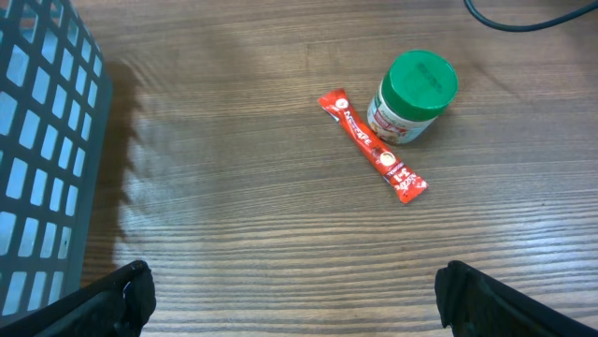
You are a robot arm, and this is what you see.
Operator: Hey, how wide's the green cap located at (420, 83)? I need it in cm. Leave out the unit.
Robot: 6.1
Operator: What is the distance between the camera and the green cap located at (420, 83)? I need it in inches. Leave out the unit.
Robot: 11.1
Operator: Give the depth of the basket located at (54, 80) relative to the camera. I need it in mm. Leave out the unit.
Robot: 241
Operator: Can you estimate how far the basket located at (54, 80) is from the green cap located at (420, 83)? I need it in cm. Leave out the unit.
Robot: 31.3
